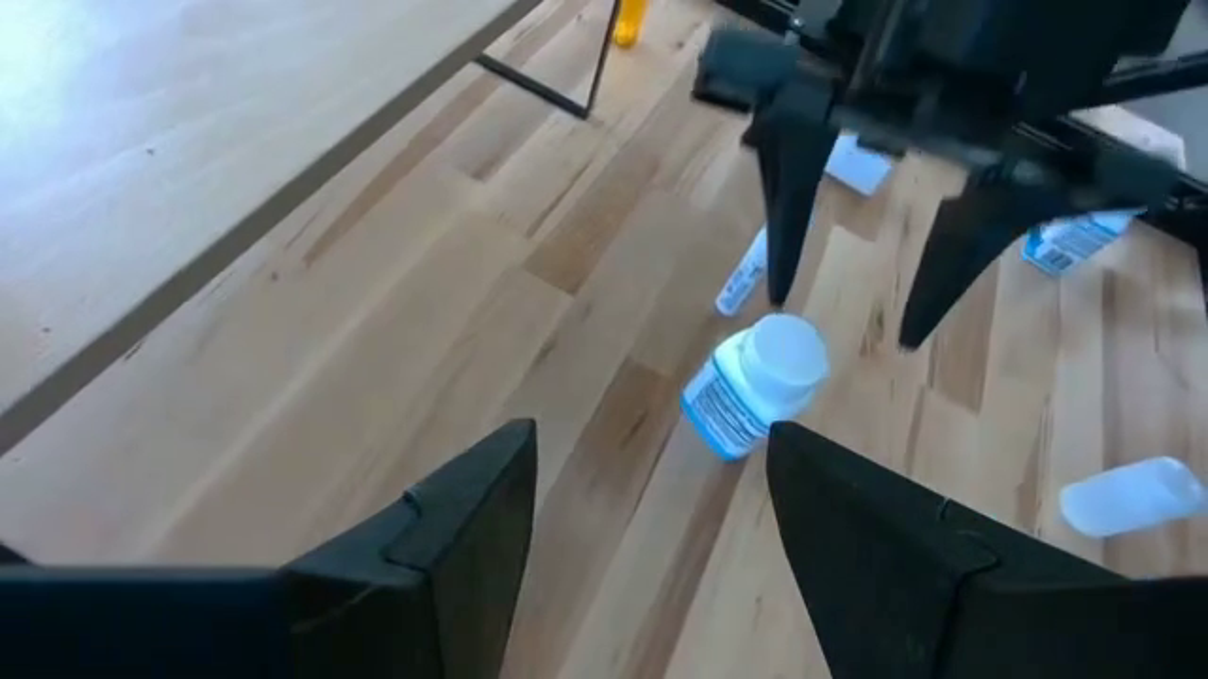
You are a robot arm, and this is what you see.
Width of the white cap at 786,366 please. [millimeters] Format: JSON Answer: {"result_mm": 38}
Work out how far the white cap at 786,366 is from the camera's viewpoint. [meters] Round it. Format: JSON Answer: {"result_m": 0.28}
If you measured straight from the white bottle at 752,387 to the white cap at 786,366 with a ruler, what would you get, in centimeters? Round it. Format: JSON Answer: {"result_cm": 2}
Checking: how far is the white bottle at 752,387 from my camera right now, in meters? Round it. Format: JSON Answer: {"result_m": 0.29}
